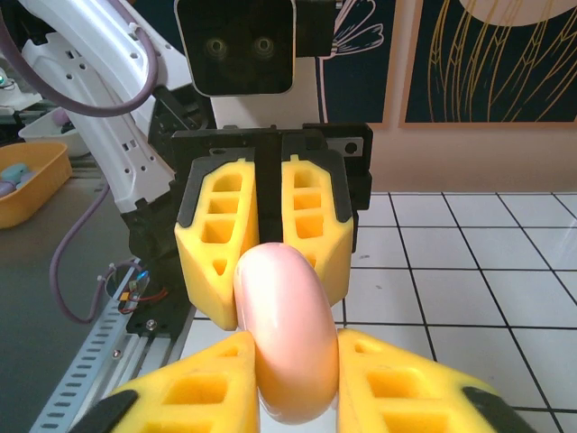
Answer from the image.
> Where along the depth axis is the orange tray at pixel (29, 185), counting from the camera?
Approximately 65.6 centimeters.
> Where along the depth axis is the point at (248, 89), counting from the camera?
Approximately 14.7 centimeters.
> Where along the depth axis is the case at pixel (286, 335), counting from the camera?
Approximately 7.9 centimeters.
> Where along the depth axis is the point at (243, 124), counting from the camera?
Approximately 17.4 centimeters.
